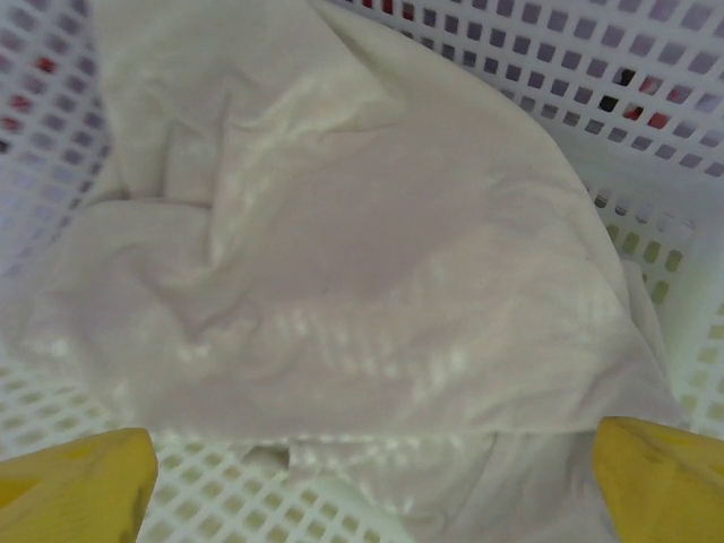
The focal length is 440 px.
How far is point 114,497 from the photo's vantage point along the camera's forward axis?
81 millimetres

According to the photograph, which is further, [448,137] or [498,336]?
[448,137]

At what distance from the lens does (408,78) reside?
20.3 cm

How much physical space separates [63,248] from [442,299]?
181 millimetres

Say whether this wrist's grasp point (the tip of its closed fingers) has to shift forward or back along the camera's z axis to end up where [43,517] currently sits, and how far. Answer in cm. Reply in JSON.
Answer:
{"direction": "back", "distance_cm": 2.8}

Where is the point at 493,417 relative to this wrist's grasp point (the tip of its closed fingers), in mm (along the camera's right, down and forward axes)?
(50, 22, 82)

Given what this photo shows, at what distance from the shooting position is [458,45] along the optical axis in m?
0.191

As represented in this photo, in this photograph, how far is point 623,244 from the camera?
0.653 feet

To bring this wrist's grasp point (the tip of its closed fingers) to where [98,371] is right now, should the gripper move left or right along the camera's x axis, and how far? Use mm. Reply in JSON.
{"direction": "left", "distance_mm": 114}

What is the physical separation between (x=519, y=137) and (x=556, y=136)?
2.7cm

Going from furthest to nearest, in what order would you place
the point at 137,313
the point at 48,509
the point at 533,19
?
the point at 137,313 > the point at 533,19 > the point at 48,509

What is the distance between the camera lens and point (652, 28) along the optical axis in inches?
5.97

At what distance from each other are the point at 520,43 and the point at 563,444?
16.4 centimetres

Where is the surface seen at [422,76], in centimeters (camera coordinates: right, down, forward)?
(2.6, -9.0, 20.2)

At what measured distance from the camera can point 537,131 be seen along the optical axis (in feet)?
0.646

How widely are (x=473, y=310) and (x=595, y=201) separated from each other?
3.48 inches

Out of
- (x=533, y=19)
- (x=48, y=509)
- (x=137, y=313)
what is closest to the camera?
(x=48, y=509)

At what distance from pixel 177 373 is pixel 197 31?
16.8 cm

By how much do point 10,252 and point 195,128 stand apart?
0.105 meters

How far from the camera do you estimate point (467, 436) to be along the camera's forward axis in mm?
182

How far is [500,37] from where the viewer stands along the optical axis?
0.595 ft

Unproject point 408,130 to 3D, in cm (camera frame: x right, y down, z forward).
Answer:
(2.1, -6.7, 20.7)

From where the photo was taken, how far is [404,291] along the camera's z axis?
0.178m

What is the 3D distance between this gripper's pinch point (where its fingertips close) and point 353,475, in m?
0.111

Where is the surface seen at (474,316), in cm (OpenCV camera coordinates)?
(4.4, 1.8, 17.6)

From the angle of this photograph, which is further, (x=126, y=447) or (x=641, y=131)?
(x=641, y=131)

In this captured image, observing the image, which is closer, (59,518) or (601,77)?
(59,518)
